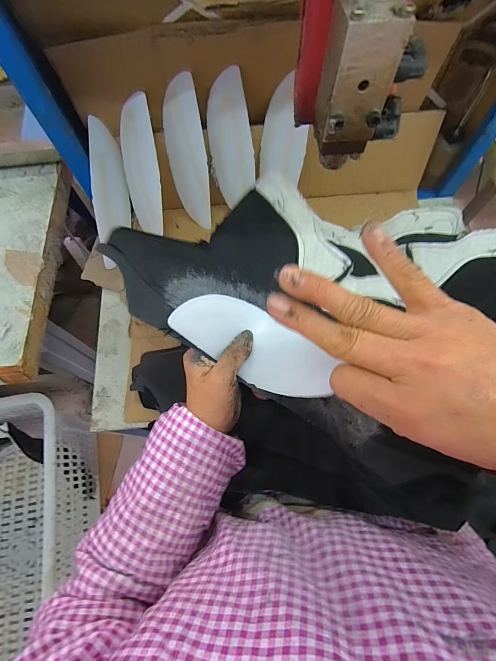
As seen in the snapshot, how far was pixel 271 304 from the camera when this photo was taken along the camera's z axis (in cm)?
19.0

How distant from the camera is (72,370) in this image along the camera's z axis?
3.308 feet

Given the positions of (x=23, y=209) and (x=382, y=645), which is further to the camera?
(x=23, y=209)

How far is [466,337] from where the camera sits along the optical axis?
0.482 ft

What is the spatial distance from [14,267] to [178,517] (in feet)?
1.560

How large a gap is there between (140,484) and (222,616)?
0.130m

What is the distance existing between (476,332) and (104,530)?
0.332 metres

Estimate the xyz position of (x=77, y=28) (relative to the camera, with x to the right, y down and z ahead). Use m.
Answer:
(-0.204, -0.360, 0.376)

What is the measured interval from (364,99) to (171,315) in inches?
8.33

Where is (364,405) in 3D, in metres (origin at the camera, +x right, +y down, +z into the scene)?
(0.060, 0.038, 0.162)

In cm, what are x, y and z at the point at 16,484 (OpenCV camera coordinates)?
(-54.7, 36.4, 74.7)

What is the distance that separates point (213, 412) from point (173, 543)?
122mm

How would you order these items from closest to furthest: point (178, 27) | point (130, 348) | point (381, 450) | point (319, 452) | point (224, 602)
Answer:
point (224, 602), point (381, 450), point (319, 452), point (178, 27), point (130, 348)

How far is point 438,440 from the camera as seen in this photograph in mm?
142

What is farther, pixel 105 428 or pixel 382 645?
pixel 105 428

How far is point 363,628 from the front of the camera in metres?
0.188

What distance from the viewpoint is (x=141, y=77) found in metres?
0.435

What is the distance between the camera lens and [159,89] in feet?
1.482

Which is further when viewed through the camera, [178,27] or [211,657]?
[178,27]

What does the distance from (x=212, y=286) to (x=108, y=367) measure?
0.281m

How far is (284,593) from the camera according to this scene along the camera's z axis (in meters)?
0.210

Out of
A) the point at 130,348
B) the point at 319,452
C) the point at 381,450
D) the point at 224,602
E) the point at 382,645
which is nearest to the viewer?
the point at 382,645

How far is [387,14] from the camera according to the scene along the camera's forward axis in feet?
0.524
